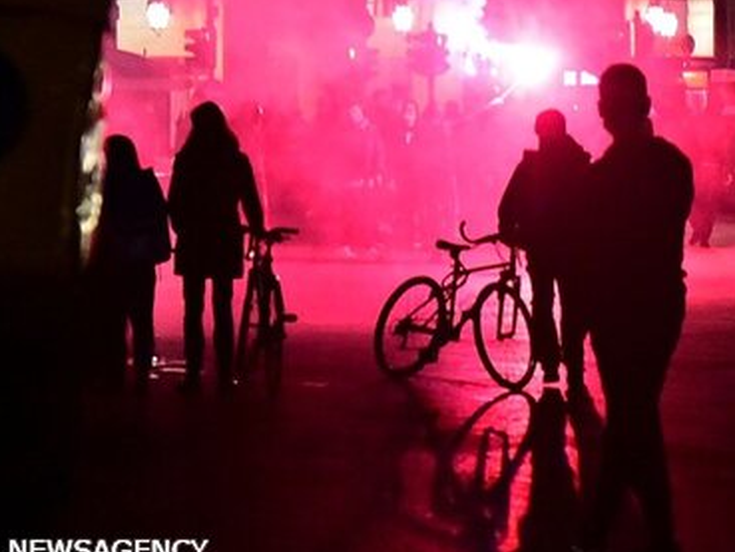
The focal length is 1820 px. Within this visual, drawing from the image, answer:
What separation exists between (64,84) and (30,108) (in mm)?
74

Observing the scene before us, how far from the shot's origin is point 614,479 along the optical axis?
24.6 feet

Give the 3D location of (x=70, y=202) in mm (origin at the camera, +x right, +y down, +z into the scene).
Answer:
(-524, -131, 3239)

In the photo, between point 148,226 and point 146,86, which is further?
point 146,86

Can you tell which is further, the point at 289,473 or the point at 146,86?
the point at 146,86

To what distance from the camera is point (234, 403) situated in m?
12.0

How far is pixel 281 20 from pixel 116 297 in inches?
1282

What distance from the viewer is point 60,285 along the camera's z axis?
10.5 feet

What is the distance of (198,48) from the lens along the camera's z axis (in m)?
31.5

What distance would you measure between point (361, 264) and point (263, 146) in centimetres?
443

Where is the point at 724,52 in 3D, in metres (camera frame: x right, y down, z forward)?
(8.41, -5.26, 42.45)

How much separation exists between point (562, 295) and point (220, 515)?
14.3ft

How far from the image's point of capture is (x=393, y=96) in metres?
28.1

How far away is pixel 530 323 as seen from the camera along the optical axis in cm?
1288

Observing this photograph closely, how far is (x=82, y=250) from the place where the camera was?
10.9 feet

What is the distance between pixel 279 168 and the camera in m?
27.1

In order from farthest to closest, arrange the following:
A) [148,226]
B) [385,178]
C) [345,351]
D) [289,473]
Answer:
[385,178] > [345,351] > [148,226] > [289,473]

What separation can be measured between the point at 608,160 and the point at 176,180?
5.36m

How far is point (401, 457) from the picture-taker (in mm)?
10113

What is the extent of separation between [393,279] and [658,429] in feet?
45.3

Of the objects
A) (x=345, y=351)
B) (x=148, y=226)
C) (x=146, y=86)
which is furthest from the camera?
(x=146, y=86)

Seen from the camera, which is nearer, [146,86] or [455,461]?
[455,461]

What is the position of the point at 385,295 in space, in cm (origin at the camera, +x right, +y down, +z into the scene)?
(19, 21, 1944)
